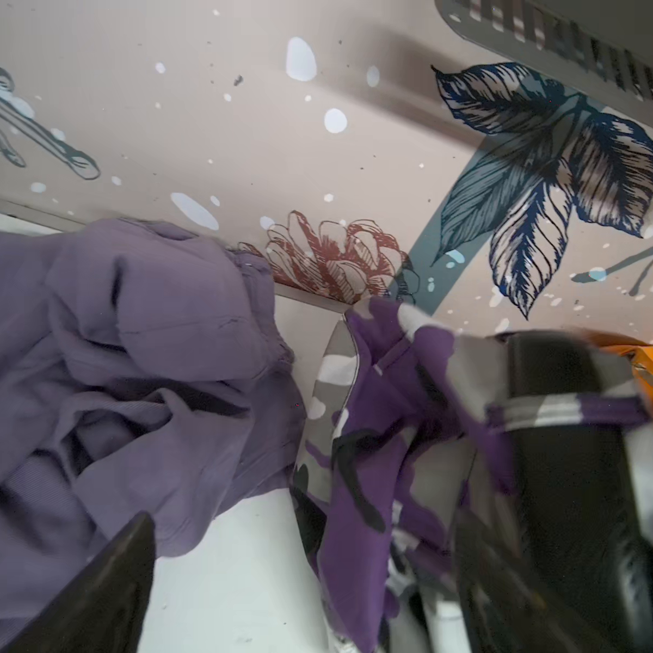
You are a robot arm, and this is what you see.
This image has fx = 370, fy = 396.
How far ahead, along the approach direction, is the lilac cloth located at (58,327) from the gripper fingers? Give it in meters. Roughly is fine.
0.21 m or so.
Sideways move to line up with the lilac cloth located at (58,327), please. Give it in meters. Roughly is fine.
It's 0.20 m to the left.
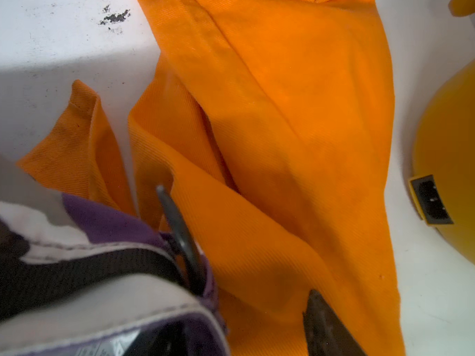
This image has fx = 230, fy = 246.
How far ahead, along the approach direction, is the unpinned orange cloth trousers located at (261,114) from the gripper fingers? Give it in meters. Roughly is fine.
0.08 m or so.
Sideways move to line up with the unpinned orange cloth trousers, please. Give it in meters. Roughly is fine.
It's 0.01 m to the right.
